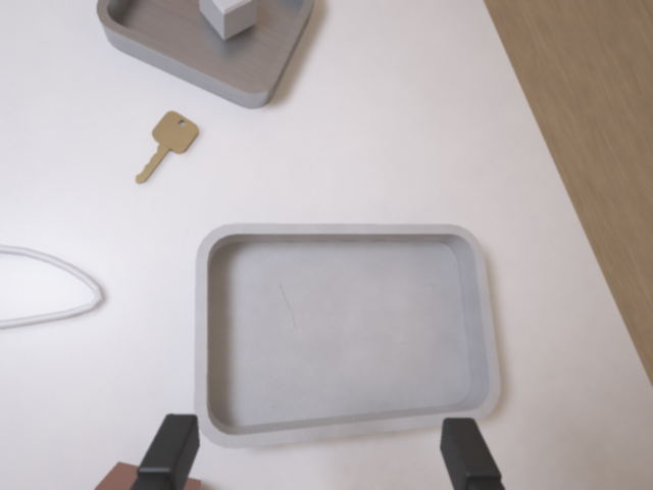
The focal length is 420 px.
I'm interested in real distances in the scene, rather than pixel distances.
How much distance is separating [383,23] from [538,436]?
11.29 inches

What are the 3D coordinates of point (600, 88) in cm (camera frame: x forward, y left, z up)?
(119.7, -78.1, 44.6)

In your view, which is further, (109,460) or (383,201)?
(383,201)

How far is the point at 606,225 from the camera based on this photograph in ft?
3.609

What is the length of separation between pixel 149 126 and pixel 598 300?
30.8 centimetres

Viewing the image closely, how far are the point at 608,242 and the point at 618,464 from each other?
1.004 m

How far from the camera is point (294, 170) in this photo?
25.5 centimetres

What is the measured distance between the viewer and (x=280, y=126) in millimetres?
259

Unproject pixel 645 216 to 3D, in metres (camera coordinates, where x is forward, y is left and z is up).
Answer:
(1.135, -0.862, 0.076)

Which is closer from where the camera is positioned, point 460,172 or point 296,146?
point 296,146

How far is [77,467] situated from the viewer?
0.655 ft

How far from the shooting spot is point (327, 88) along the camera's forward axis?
272 millimetres

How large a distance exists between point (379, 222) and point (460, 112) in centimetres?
10.3

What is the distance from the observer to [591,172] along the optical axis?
112.6 cm

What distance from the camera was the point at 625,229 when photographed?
3.646 ft

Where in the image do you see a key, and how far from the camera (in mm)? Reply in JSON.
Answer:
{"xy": [169, 141], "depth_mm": 239}

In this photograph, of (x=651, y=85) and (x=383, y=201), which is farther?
(x=651, y=85)

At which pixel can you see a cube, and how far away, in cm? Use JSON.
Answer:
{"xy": [230, 15], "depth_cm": 24.2}

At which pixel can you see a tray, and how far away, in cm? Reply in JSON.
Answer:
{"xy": [340, 331], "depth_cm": 23.8}

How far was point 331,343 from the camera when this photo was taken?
0.235 m
